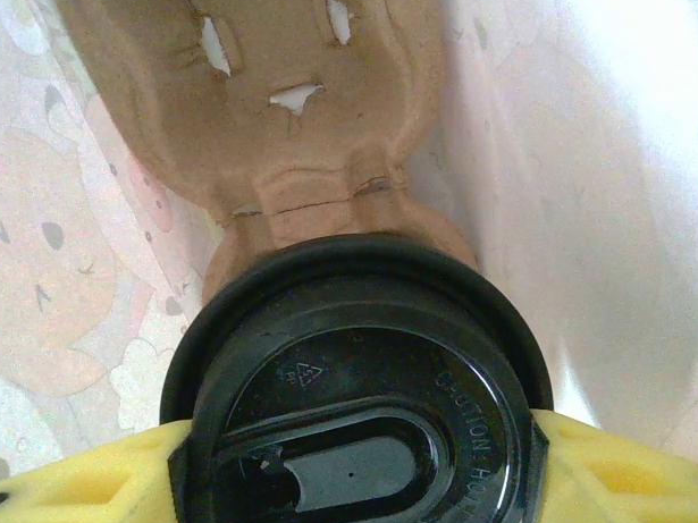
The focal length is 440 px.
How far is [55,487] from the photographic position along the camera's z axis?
6.8 cm

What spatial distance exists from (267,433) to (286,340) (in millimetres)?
18

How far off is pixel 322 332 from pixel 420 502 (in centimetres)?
3.8

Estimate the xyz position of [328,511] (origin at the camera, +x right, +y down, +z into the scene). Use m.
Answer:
(-0.004, 0.049, 0.085)

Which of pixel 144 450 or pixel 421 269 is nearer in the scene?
pixel 144 450

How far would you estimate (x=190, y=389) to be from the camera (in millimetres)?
99

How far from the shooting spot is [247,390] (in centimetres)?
8.0

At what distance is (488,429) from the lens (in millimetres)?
82

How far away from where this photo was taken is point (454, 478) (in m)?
0.08

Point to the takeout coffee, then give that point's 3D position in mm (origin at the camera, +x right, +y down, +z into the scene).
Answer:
(359,365), at (2, 19, 80)

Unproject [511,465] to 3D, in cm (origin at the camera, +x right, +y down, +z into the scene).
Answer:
(3.1, 3.9, 8.3)

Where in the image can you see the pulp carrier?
(257, 106)

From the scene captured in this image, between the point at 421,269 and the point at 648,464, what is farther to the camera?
the point at 421,269

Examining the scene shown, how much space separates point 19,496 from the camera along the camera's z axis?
6.3cm

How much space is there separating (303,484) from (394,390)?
2.5 cm

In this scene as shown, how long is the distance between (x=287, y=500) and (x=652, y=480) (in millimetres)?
63

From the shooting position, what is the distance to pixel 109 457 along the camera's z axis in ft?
0.24

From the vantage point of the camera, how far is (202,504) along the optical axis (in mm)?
80
